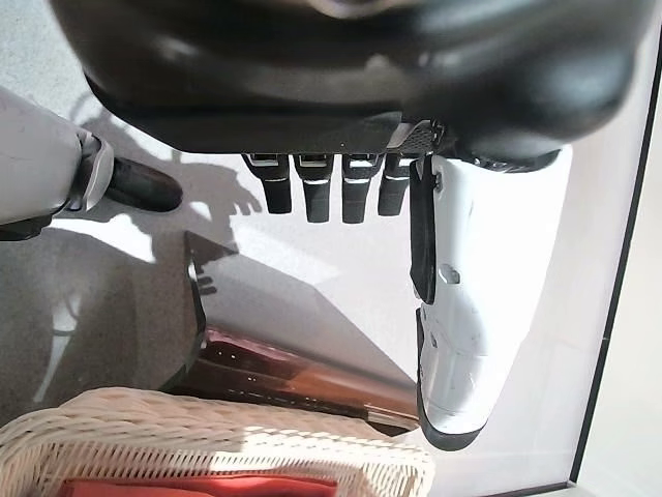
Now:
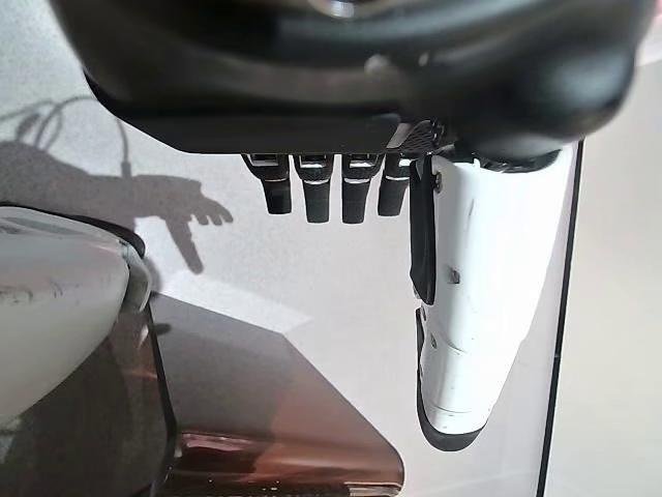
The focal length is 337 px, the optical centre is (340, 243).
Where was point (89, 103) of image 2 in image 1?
hidden
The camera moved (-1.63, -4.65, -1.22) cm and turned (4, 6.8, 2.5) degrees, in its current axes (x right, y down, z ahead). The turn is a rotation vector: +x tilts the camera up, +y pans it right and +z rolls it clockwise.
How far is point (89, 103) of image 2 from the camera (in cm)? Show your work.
Same point in image 1: hidden, so can't triangulate
Depth by eye ~ 51.3 cm
